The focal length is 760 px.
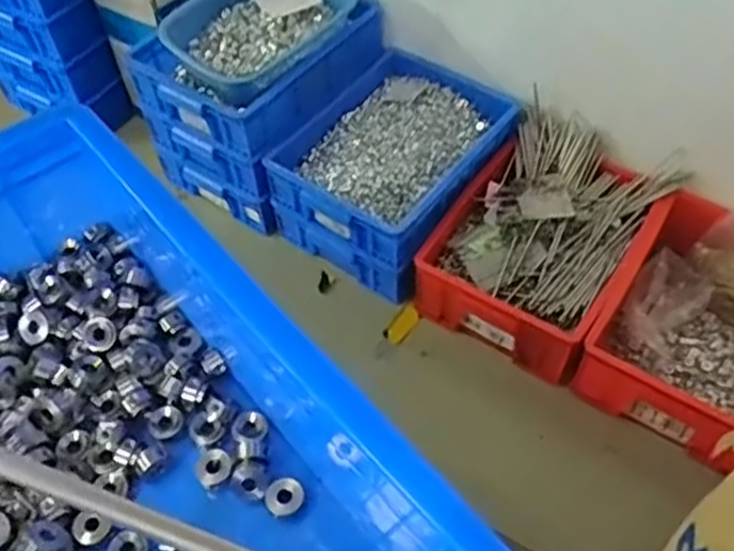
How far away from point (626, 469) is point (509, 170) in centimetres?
64.3

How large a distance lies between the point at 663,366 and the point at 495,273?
13.07 inches

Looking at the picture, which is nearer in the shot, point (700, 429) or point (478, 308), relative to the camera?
point (700, 429)

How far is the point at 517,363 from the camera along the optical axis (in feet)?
4.482

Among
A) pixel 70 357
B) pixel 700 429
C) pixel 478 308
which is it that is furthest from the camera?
pixel 478 308

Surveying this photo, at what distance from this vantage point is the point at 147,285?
47.5 centimetres

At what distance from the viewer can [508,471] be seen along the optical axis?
1.404m

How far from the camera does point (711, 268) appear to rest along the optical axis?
141.1 centimetres

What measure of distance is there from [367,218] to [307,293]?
25.9 centimetres

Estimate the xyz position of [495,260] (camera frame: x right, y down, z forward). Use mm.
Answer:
(231, -28, 1367)

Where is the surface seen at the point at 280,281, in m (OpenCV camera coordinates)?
(-0.176, 0.012, 1.543)

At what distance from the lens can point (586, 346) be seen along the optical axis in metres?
1.212

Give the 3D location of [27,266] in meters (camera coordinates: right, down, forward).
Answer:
(-0.216, -0.006, 0.484)

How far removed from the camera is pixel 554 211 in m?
1.438

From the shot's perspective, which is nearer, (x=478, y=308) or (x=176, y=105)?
(x=478, y=308)

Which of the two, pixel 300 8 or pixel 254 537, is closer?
pixel 254 537

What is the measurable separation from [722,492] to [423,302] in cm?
65.1

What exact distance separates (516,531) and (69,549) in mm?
1149

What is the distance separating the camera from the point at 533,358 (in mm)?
1317

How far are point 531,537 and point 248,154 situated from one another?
34.79 inches

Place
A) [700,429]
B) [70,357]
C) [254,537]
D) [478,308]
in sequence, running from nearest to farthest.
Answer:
[254,537] → [70,357] → [700,429] → [478,308]

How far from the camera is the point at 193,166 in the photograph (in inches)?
62.49

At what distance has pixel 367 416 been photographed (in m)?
0.323
